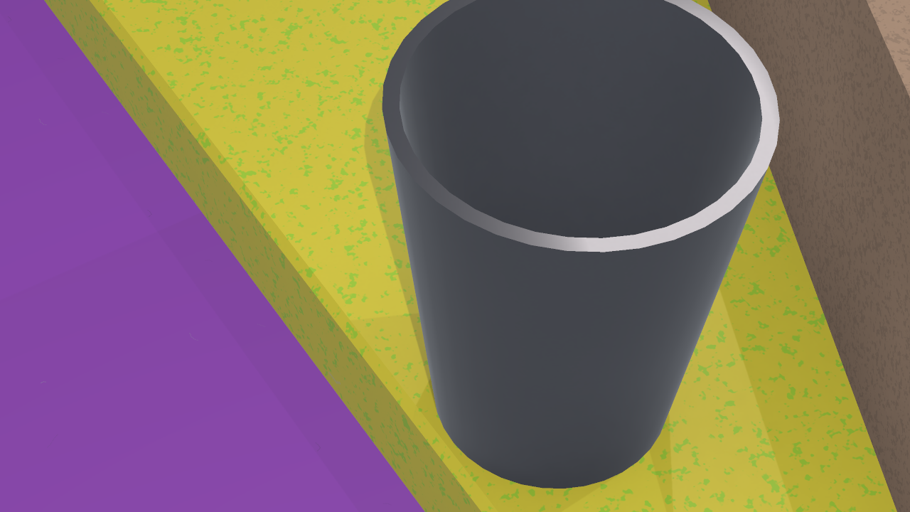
[request] Estimate the distance from the camera to the cup near column 570, row 161.
[reply] 390 mm
[request] how far is it the cup near column 570, row 161 to the surface at column 434, row 180
[reply] 67 mm
[request] Estimate the real-world distance between the surface at column 399, row 261 and the surface at column 278, row 90.
[reply] 59 mm
[request] How far are the surface at column 284, row 292 and the surface at column 376, row 74 from each other?
[reply] 59 mm
[request] What's the as-the-crow-flies distance from the surface at column 264, row 441 to the surface at column 515, row 144?
[reply] 782 mm
[request] What is the depth value of the surface at column 376, row 74?
[reply] 464 mm
[request] is the surface at column 434, row 180 nearer to camera compared to the surface at column 284, row 292
Return a boolean.
[reply] True
